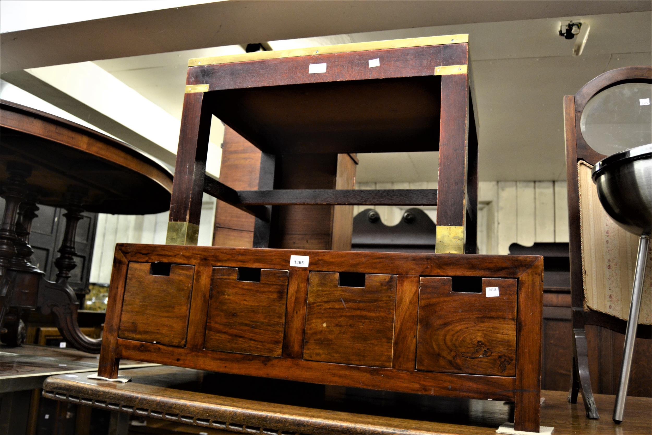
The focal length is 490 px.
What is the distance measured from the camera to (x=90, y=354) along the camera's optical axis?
201 centimetres

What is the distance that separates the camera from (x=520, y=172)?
6488mm

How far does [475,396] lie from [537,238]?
21.0ft

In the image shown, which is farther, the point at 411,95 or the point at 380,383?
the point at 411,95

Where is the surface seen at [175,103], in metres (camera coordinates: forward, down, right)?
(5.11, -1.19, -1.58)

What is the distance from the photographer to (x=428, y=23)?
2291 mm

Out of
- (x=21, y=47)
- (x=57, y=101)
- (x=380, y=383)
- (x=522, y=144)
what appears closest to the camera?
(x=380, y=383)

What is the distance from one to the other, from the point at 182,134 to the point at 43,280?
3.86 ft

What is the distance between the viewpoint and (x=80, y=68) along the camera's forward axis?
3.97 metres

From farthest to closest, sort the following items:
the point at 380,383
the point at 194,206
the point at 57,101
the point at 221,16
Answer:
the point at 57,101, the point at 221,16, the point at 194,206, the point at 380,383

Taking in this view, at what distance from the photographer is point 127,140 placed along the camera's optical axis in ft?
15.4

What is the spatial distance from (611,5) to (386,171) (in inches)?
186

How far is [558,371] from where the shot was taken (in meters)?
2.45

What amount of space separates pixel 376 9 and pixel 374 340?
1.77 meters

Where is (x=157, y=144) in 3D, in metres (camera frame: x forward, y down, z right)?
(4.92, -0.74, -1.71)

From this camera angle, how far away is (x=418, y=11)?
86.8 inches

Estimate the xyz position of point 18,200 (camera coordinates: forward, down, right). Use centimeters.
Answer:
(184, -7, -117)

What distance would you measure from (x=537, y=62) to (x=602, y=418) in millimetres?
3415

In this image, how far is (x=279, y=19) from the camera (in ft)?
7.68

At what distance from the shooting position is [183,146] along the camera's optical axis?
1.21m

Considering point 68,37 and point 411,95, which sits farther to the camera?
point 68,37

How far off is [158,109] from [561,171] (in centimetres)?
500

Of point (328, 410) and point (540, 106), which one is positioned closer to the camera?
point (328, 410)
